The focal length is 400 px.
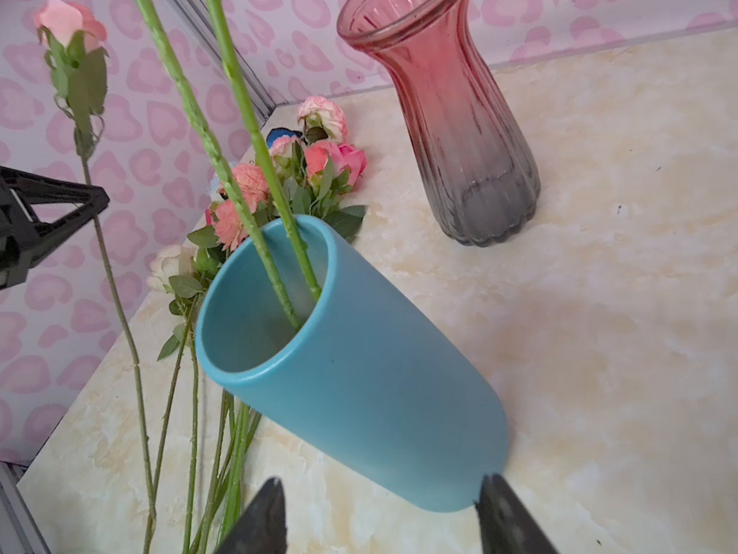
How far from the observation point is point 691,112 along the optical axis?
0.35 meters

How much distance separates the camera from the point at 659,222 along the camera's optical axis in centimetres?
31.5

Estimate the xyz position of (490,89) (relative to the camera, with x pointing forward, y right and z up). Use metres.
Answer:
(0.295, 0.091, 0.131)

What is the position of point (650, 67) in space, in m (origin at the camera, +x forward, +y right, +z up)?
(0.398, 0.288, 0.200)

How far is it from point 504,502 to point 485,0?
0.57 metres

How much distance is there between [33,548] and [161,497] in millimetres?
198

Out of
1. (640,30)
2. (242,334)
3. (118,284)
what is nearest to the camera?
(242,334)

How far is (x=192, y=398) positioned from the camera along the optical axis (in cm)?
48.4

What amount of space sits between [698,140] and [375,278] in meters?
0.34

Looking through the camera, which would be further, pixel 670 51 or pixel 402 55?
pixel 670 51

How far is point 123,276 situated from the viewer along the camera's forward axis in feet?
2.36

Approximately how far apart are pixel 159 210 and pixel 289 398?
718 mm

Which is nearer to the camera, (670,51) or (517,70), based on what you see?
(670,51)

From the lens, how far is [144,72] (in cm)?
69.8

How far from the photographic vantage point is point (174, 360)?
0.54m

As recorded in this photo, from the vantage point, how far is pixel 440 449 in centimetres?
21.5

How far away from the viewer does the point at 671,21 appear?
1.386ft

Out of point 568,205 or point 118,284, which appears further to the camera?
point 118,284

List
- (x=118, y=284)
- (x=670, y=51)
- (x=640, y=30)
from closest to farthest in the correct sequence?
(x=670, y=51), (x=640, y=30), (x=118, y=284)

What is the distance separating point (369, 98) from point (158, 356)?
0.48 meters

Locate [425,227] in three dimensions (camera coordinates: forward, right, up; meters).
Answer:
(0.439, 0.063, 0.051)

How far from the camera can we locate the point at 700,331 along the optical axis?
264 millimetres

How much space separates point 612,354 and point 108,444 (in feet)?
1.88
